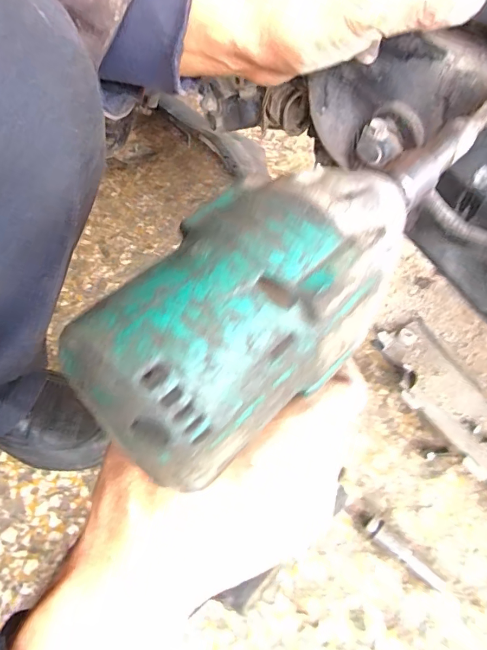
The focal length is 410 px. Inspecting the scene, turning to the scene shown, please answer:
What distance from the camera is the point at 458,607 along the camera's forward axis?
0.369 m

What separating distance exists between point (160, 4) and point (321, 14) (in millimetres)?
79

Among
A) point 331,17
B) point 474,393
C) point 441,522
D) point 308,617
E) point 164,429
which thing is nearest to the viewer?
point 164,429

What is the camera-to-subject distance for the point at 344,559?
0.395 m

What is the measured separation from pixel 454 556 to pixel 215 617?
23.1 cm

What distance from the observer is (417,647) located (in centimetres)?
35.2

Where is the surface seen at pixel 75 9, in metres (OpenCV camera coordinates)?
(-0.084, -0.158, 0.208)

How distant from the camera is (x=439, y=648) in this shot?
1.153 ft

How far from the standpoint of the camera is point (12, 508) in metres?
0.434

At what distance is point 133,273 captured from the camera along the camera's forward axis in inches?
25.12

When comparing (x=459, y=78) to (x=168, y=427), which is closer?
(x=168, y=427)

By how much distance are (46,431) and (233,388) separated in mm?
405

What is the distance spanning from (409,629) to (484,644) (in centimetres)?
6.1

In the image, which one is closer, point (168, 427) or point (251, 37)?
point (168, 427)

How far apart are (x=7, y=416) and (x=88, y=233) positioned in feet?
1.227

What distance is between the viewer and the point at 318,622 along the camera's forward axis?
364 millimetres

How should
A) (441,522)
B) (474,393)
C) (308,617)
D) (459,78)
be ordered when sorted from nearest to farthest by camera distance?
(459,78) → (308,617) → (441,522) → (474,393)

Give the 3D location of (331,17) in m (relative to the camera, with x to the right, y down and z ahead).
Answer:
(0.041, -0.145, 0.195)

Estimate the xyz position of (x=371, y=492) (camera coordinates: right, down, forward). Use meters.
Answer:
(0.133, 0.174, 0.430)

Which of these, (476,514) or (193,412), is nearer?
(193,412)

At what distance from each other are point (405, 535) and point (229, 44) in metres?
0.431

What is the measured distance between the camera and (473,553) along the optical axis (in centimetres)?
39.5

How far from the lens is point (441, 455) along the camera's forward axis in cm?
45.4
